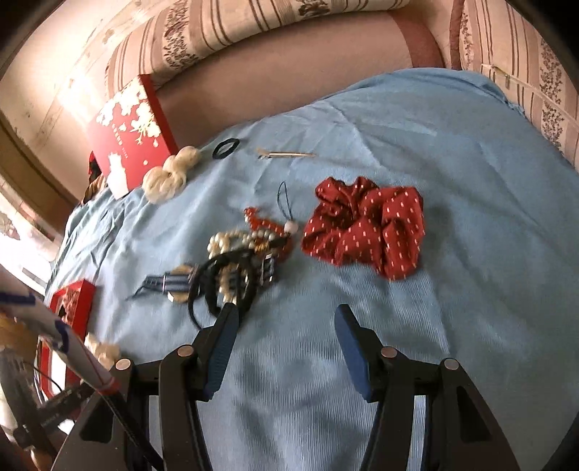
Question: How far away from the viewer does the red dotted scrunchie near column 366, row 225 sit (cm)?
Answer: The red dotted scrunchie near column 366, row 225 sits about 14.6 centimetres away.

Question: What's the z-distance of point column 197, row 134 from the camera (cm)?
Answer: Estimated at 43.8 centimetres.

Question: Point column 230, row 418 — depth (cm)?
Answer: Estimated at 12.8 centimetres.

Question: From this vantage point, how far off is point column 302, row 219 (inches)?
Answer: The camera is 8.0 inches from point column 302, row 219.

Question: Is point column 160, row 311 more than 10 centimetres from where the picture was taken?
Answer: yes

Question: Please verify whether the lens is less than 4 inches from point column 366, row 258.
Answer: no

